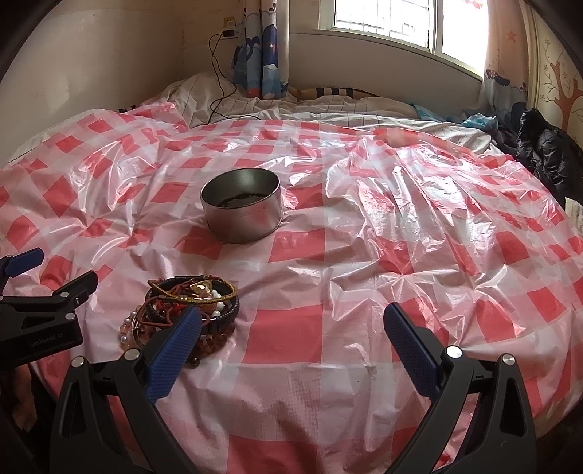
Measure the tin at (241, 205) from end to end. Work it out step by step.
Actual span ≈ 9.2 cm
Edges: (203, 212), (281, 199)
Span in the image = √((281 − 203)² + (212 − 199)²) = 79 px
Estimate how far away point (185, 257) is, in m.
0.23
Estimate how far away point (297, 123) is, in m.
0.64
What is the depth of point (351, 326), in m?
0.15
